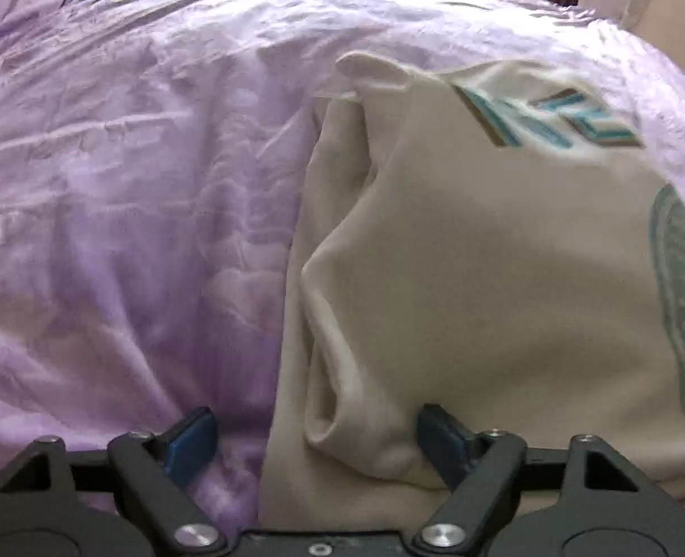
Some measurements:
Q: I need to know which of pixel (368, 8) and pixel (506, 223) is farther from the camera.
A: pixel (368, 8)
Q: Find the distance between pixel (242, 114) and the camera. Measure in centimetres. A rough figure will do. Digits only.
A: 28
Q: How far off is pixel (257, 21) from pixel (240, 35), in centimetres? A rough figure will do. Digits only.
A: 7
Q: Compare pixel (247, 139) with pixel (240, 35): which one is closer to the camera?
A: pixel (247, 139)
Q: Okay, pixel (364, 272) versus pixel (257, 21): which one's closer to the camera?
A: pixel (364, 272)
